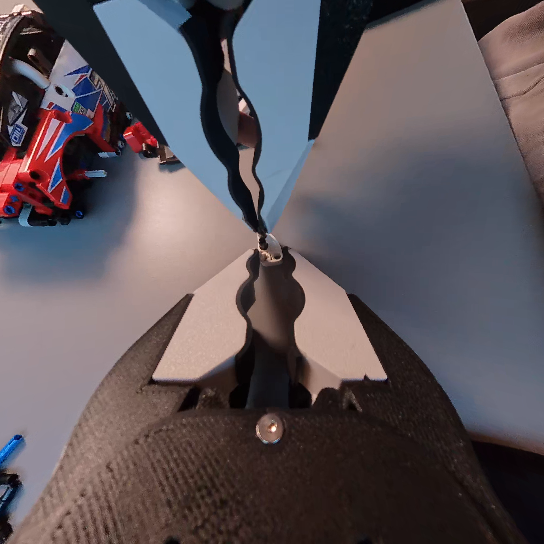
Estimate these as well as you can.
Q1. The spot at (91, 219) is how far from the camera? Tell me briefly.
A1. Around 7.2 in.

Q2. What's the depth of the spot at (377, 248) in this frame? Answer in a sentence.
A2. It's about 5.9 in away.

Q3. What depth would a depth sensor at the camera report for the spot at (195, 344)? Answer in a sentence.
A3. It's about 2.9 in away.

